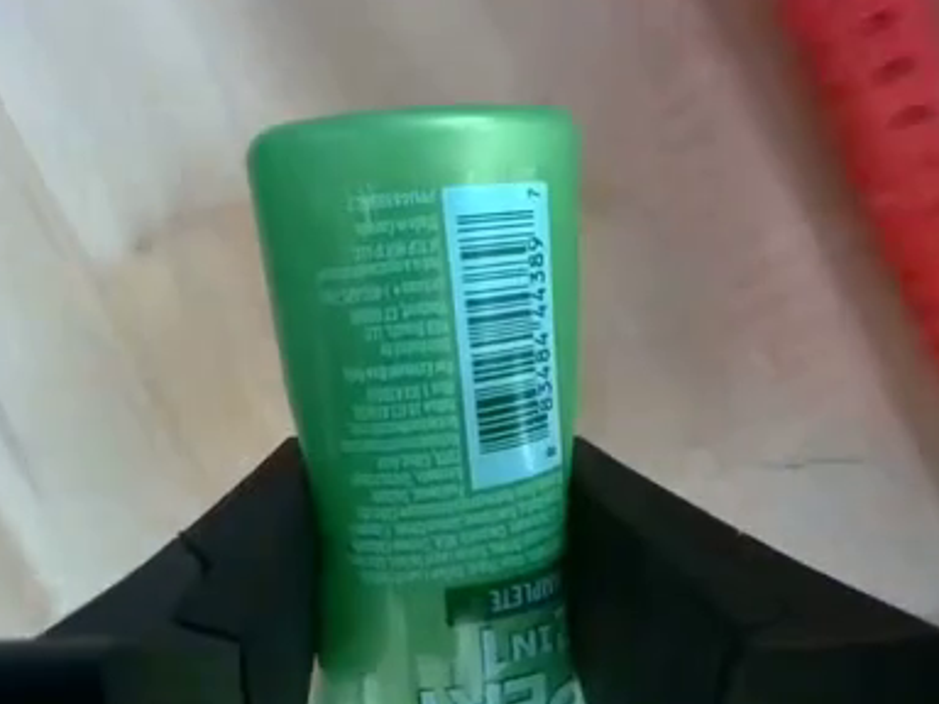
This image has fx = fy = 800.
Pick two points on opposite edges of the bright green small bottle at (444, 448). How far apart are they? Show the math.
True size ~ 3.0 cm
Edges: (301, 451), (570, 446)
Size in the image = sqrt((570 - 301)**2 + (451 - 446)**2) = 269 px
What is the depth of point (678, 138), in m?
0.155
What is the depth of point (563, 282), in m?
0.087
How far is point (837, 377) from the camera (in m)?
0.158
